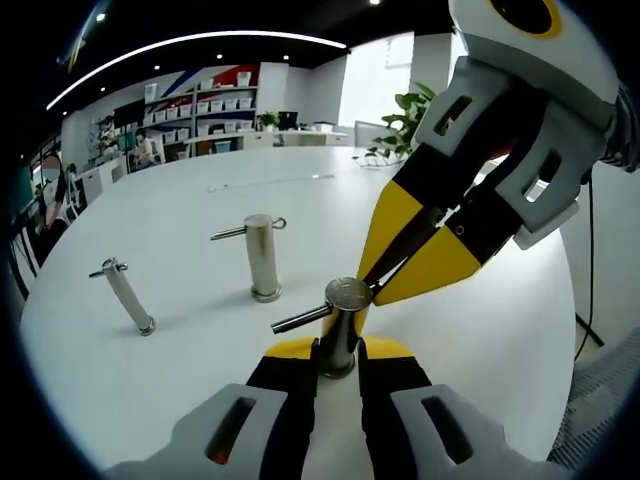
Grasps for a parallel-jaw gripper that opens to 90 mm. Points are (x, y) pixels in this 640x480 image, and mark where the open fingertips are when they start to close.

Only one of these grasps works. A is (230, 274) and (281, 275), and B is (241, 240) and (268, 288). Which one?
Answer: B

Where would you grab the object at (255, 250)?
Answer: [[239, 251], [284, 253]]

